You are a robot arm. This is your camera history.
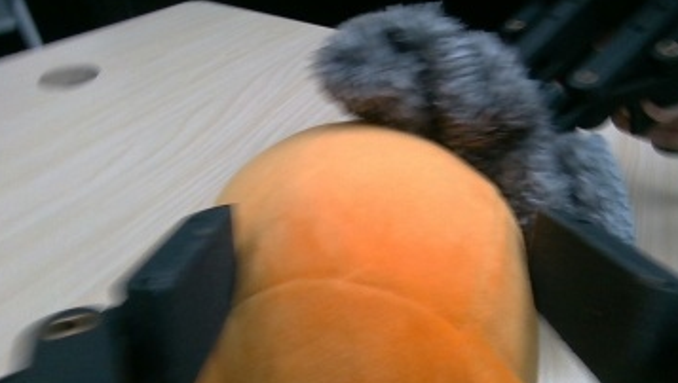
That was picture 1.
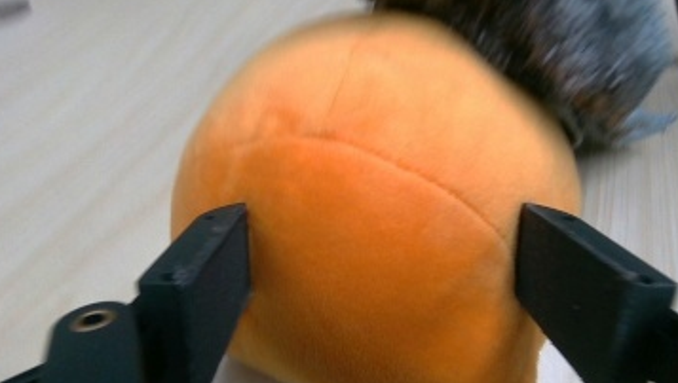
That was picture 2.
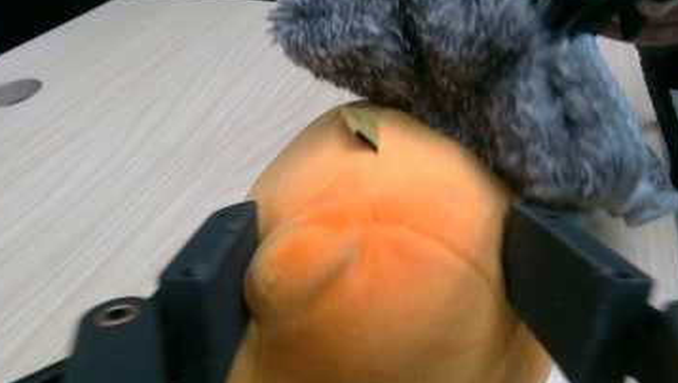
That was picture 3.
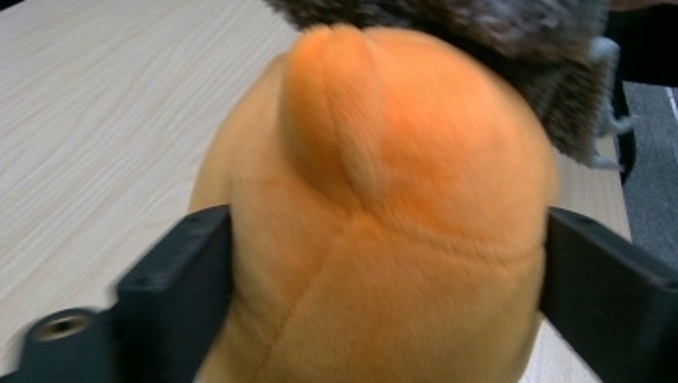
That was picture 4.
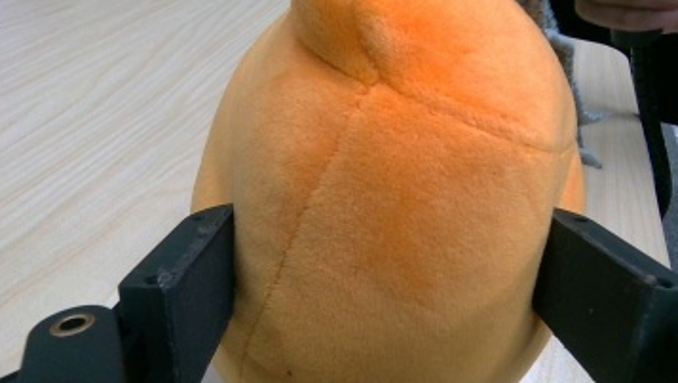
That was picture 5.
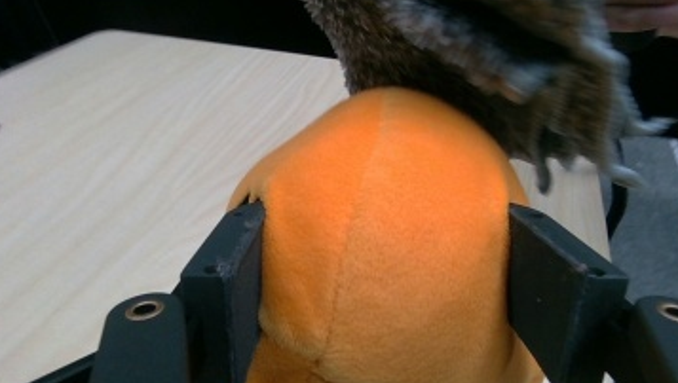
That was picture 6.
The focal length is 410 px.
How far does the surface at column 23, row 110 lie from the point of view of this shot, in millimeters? 398 millimetres
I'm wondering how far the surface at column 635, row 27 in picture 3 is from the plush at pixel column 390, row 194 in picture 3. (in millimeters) 126 millimetres
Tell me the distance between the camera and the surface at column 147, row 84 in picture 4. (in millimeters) 336 millimetres
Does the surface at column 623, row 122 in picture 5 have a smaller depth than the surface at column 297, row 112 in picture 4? No
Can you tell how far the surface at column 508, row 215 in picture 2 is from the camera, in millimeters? 90 millimetres
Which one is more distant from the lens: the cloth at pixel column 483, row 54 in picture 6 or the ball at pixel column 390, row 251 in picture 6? The cloth
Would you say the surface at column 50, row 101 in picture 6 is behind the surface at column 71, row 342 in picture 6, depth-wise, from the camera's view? Yes
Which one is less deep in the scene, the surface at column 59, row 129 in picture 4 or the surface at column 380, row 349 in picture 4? The surface at column 380, row 349 in picture 4
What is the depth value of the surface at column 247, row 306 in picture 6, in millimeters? 78 millimetres
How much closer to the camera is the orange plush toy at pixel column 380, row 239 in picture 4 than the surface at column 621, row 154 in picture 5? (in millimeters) 188 millimetres
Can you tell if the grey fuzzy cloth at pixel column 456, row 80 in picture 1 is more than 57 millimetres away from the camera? Yes
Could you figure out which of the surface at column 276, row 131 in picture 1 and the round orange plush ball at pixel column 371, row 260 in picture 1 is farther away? The surface at column 276, row 131 in picture 1
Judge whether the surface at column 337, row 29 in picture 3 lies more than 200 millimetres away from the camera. No
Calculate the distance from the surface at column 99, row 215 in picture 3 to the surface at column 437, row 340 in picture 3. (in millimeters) 243 millimetres
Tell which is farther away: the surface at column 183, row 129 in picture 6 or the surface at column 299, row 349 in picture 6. The surface at column 183, row 129 in picture 6
